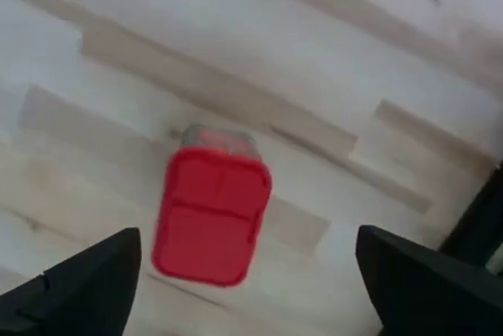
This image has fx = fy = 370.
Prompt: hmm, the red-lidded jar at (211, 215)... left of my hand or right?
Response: left

